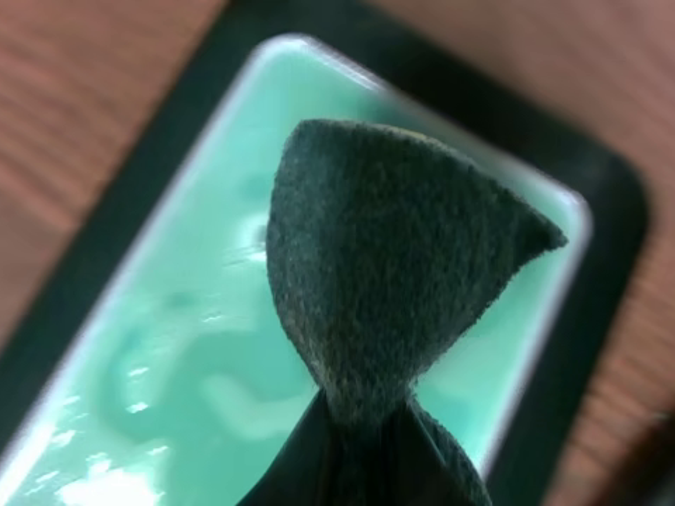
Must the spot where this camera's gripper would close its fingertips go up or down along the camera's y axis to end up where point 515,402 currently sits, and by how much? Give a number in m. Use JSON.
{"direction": "down", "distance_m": 0.033}

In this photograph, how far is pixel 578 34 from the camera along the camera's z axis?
0.226 m

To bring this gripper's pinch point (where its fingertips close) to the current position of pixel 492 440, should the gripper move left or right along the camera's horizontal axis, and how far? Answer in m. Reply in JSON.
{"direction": "right", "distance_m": 0.064}

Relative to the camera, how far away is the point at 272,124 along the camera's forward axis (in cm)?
19.9

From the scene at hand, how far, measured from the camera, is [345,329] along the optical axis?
7.9cm

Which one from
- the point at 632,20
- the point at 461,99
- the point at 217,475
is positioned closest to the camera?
the point at 217,475

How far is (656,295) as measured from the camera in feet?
0.712

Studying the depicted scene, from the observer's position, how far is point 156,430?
18.2 cm

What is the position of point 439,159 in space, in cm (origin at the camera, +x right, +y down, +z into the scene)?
(2.0, -1.8, 8.7)

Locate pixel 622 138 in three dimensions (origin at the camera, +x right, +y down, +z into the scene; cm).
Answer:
(14.5, -5.8, 22.4)

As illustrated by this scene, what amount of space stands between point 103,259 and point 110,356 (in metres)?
0.038

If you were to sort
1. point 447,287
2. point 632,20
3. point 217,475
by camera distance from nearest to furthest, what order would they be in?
point 447,287
point 217,475
point 632,20

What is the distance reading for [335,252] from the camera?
83mm

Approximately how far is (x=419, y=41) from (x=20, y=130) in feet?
0.566

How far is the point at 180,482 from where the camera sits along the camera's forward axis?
0.595 ft

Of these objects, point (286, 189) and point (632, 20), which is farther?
point (632, 20)

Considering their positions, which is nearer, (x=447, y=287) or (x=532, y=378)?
(x=447, y=287)

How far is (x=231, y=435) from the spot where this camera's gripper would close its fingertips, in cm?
10.9

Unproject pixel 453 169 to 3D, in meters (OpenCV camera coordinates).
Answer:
(0.022, -0.016, 0.087)

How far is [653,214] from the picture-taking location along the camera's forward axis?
221mm

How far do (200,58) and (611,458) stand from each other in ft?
0.852

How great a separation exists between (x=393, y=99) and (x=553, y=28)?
9.7 centimetres

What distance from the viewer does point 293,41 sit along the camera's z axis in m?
0.200

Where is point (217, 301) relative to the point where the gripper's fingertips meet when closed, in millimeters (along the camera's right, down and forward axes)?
(-53, -14, 95)

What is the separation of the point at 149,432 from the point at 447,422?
122 millimetres

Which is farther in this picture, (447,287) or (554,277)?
(554,277)

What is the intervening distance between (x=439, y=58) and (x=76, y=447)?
8.66 inches
